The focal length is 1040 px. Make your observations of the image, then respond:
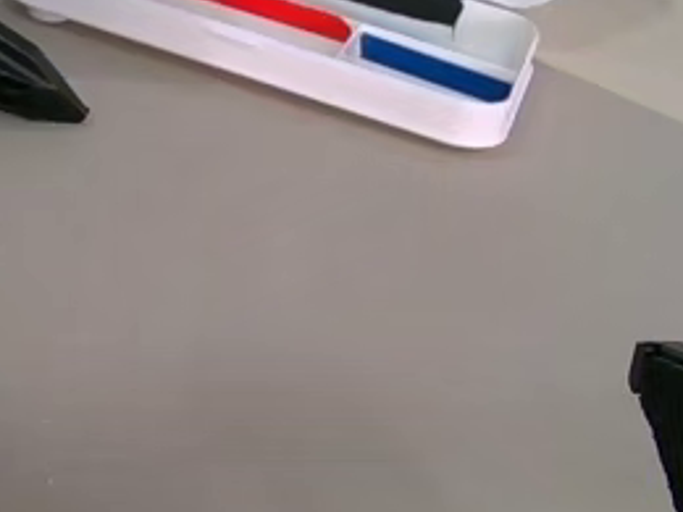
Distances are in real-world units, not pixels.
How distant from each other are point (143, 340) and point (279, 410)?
0.139 feet

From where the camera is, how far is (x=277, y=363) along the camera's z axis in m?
0.273

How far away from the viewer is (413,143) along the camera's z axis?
36.5 centimetres

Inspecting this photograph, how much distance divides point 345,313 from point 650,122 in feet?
0.572

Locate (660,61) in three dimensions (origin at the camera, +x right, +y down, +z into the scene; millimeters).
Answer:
(130, -80, 447)

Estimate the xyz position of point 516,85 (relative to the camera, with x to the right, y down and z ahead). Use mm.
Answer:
(59, -59, 371)

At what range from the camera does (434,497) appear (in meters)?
0.249

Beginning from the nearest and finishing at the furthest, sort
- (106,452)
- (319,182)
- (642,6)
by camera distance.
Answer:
(106,452) → (319,182) → (642,6)

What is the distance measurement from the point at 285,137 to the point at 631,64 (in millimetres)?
167

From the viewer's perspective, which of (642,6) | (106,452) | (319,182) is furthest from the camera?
(642,6)

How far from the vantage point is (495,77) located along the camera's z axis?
15.17 inches

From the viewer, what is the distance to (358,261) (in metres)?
0.310

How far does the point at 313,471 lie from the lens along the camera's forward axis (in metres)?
0.248

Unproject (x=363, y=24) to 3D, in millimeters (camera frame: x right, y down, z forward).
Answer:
(7, -86, 394)

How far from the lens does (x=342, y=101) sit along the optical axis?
1.202ft

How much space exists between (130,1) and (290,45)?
6.2cm

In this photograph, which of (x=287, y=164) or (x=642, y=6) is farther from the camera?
(x=642, y=6)

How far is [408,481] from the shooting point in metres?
0.251

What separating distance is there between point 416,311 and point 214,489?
87mm

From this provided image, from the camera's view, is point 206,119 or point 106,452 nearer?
point 106,452

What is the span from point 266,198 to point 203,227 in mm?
26

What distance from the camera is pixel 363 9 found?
0.425 meters
